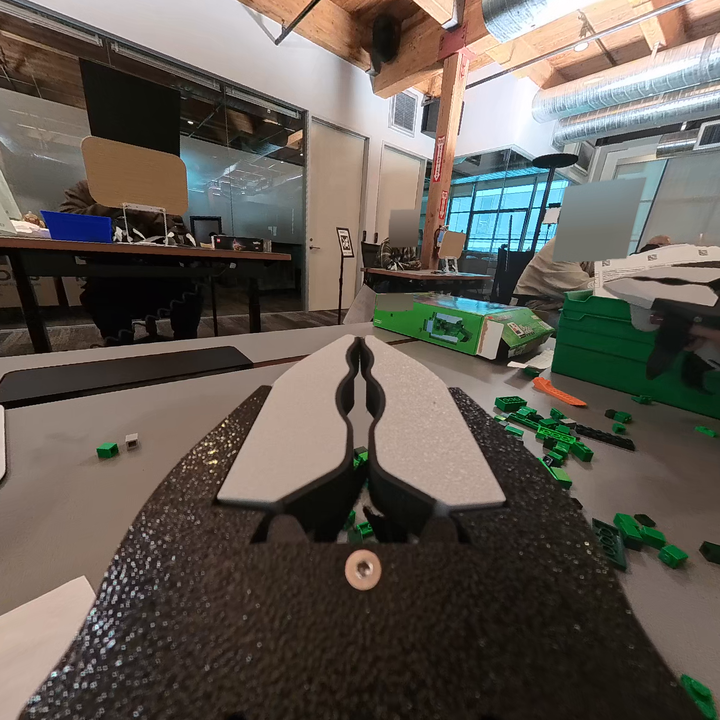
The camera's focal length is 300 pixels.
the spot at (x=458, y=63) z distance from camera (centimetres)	312
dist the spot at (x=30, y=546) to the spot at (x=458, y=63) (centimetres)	449
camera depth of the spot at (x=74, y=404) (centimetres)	30
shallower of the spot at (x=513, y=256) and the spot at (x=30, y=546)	spot at (x=30, y=546)
